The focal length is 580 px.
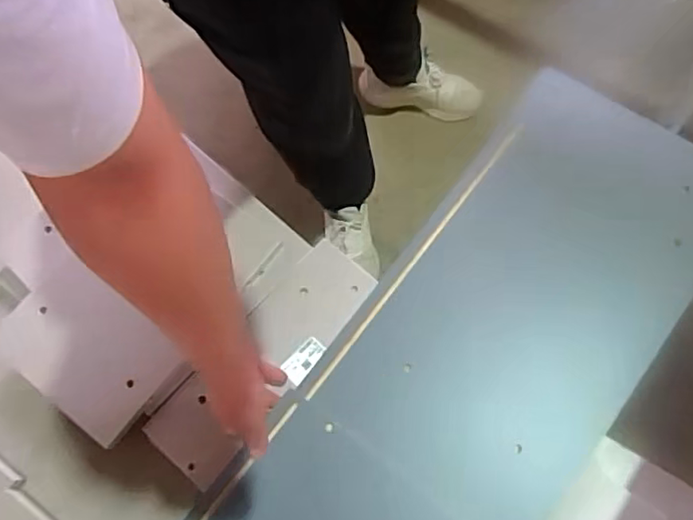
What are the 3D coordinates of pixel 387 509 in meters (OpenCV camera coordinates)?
(0.055, 0.318, 0.715)

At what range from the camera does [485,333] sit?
0.80 meters

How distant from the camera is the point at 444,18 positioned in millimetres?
1355

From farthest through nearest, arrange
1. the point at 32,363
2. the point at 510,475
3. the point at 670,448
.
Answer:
the point at 670,448 > the point at 32,363 > the point at 510,475

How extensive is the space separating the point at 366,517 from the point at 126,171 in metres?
0.53

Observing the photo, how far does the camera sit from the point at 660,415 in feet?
3.83

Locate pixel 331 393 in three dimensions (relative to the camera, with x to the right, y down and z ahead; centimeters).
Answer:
(-1.7, 18.2, 77.2)

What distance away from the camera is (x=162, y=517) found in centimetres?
73.4

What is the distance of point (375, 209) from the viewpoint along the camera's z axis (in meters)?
1.31

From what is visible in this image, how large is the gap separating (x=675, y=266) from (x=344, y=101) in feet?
1.71

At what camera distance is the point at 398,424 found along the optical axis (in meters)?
0.77

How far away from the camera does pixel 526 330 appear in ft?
2.56

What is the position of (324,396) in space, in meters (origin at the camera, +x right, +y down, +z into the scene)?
(-0.026, 0.184, 0.768)

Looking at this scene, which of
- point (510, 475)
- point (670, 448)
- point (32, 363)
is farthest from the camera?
point (670, 448)

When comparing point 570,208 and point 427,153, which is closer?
point 570,208

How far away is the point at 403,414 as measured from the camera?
77.1 centimetres

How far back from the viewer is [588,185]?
798 mm

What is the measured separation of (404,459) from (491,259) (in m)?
0.31

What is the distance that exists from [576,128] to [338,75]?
0.36 m

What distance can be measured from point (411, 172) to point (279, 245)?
23.28 inches

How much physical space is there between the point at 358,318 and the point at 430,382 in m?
0.14

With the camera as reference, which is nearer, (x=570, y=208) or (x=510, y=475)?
(x=510, y=475)

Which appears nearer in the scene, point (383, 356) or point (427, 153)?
point (383, 356)
